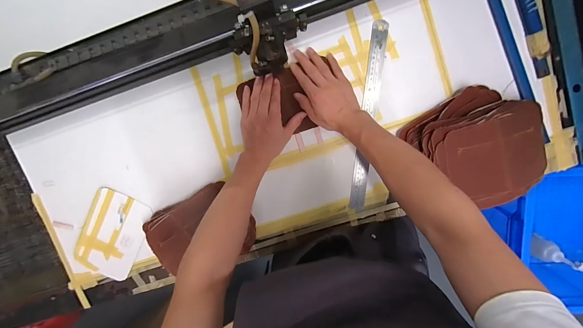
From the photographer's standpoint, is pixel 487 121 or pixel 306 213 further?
pixel 306 213

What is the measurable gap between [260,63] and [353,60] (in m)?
0.228

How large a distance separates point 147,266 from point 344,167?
0.495 m

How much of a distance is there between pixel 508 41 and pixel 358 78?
0.277 m

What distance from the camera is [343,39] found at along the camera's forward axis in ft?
1.687

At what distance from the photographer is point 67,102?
0.415 meters

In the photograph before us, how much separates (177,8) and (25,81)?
276 millimetres

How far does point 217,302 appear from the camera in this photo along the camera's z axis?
0.346 metres

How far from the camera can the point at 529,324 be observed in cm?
21.9

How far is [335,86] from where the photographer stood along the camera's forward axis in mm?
491

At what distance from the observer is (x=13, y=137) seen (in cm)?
55.9

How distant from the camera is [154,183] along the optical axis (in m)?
0.574

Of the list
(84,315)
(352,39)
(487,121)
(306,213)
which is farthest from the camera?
(84,315)

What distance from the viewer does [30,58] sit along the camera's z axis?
0.433 metres

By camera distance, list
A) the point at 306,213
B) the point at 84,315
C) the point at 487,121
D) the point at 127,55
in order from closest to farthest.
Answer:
the point at 127,55 → the point at 487,121 → the point at 306,213 → the point at 84,315

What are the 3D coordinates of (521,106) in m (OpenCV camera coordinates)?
(0.413, -0.103, 0.479)

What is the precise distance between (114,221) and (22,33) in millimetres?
454

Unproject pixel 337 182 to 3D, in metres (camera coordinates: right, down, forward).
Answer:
(0.099, 0.040, 0.566)

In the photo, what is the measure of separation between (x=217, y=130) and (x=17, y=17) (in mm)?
488

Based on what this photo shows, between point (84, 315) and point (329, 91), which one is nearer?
point (329, 91)

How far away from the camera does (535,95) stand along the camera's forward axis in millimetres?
505

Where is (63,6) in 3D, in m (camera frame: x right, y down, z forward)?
(-0.509, -0.350, 0.592)

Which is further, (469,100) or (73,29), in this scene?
(73,29)
